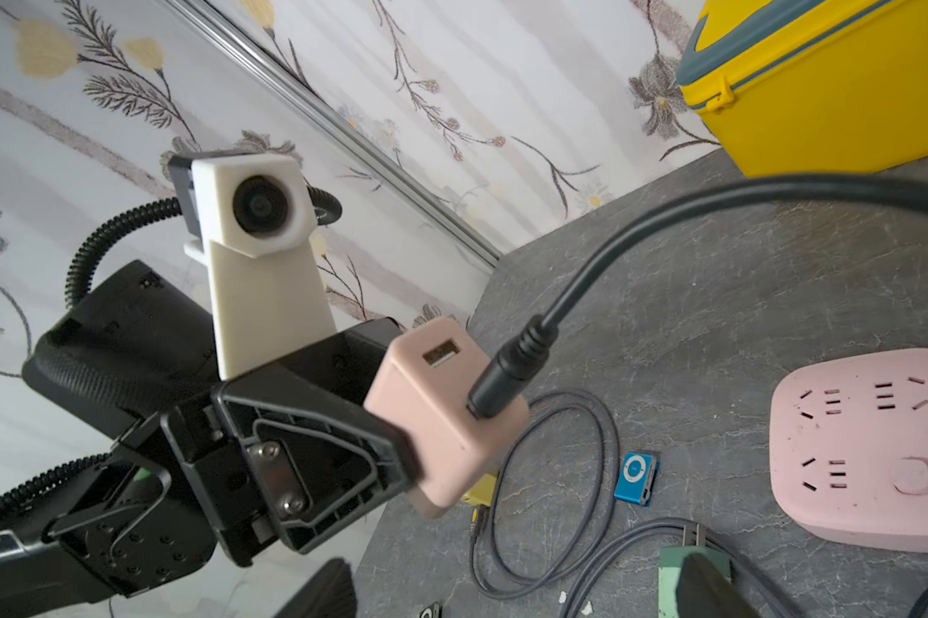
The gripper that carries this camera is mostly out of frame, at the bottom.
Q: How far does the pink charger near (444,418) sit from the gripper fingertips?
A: ~4.2cm.
